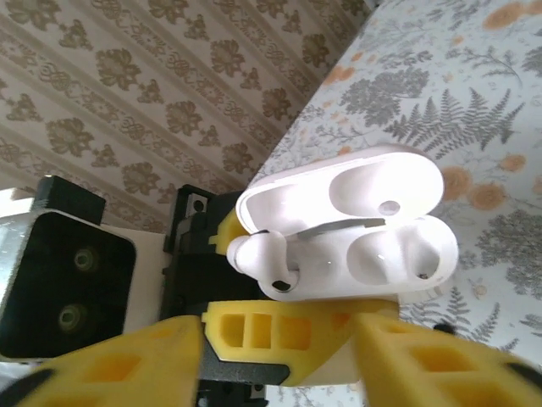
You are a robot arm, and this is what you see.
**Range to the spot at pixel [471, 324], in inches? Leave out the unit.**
10.6

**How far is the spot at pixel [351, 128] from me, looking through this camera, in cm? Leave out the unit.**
50.7

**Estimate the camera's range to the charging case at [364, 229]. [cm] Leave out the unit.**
10.3

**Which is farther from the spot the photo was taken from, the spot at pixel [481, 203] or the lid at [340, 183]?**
spot at pixel [481, 203]

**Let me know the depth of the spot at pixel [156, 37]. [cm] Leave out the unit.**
56.5

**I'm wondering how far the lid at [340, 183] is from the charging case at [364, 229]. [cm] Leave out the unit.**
1.8

